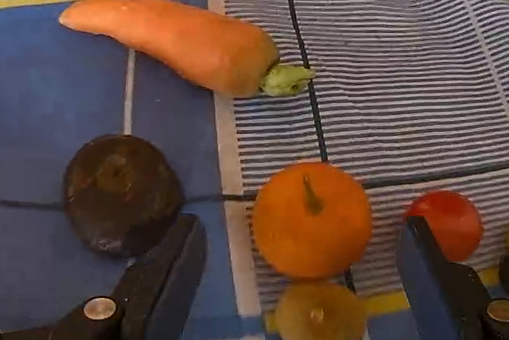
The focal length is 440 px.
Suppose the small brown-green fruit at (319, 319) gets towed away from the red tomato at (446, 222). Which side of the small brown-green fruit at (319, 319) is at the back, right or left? right
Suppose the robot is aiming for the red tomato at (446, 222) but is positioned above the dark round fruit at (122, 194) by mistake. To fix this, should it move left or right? right
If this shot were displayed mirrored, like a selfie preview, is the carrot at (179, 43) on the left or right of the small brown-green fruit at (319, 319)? right
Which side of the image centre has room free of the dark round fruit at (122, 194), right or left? right
